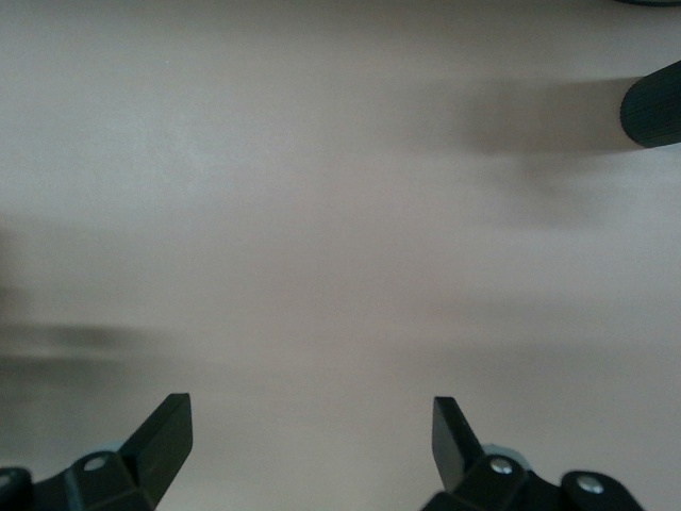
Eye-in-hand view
I'd like the distance from the camera to the spot at pixel (152, 166).
A) 569 mm
B) 871 mm
A
Give me the direct distance from the spot at pixel (313, 221) to the spot at pixel (164, 17).
A) 164 mm
B) 691 mm
C) 337 mm
C
Checking: how far is the spot at pixel (209, 319) from my camera right now?
A) 1102 mm
B) 173 mm
C) 321 mm
D) 595 mm
D
How far away from the viewer does the spot at pixel (164, 17) sit?
A) 125 mm
B) 261 mm
C) 545 mm
C
Can you estimate how far the spot at pixel (209, 319) is from the spot at pixel (152, 166)?
A) 131 mm
B) 229 mm
C) 75 mm
B
How far from the camera would you say the spot at pixel (531, 149) is?
A) 562 mm
B) 1163 mm
C) 2409 mm
A
What's the camera's distance to the spot at pixel (313, 33)?
A) 1061 mm
B) 546 mm
C) 281 mm
B
What is the depth value of the spot at pixel (313, 221)?
A) 1104 mm
B) 577 mm
B
